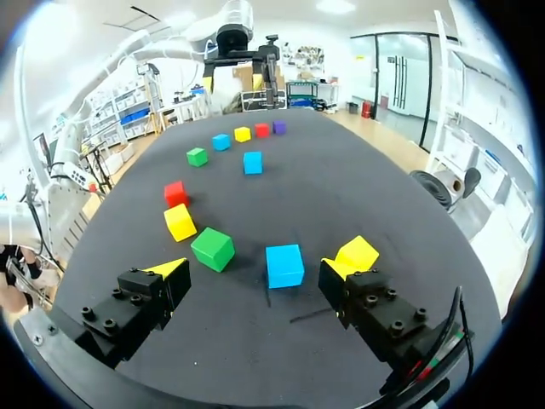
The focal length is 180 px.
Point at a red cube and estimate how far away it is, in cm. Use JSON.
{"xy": [176, 196], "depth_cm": 23.9}
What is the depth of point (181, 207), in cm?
20.8
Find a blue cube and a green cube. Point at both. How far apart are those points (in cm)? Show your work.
Blue cube: at (284, 260), depth ≈ 14.5 cm
Green cube: at (213, 247), depth ≈ 16.0 cm
Gap in the image plane ≈ 6.5 cm
Depth gap = 16.0 − 14.5 = 1.5 cm
Straight-line distance = √(gap in the image plane² + depth gap²) = √(6.5² + 1.5²) = 6.7 cm
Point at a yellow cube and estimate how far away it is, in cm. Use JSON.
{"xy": [179, 221], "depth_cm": 19.1}
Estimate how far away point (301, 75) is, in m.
3.719
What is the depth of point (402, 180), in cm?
27.5
